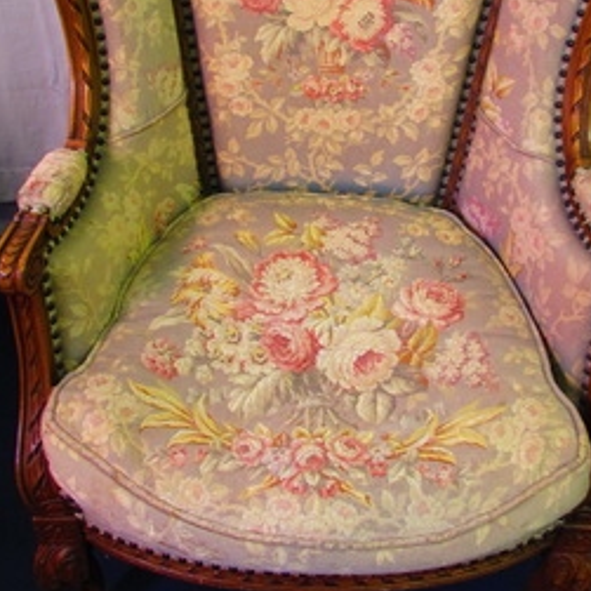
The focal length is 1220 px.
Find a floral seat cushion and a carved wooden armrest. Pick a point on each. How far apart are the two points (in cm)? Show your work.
Floral seat cushion: pixel (321, 394), depth ≈ 125.2 cm
Carved wooden armrest: pixel (36, 222), depth ≈ 120.9 cm
Offset across the image ≈ 33.1 cm
Depth offset = 125.2 - 120.9 = 4.3 cm
Total distance = sqrt(offset across the image^2 + depth offset^2) = sqrt(33.1^2 + 4.3^2) = 33.4 cm
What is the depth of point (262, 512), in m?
1.164
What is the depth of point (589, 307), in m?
1.262
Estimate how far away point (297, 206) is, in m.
1.475
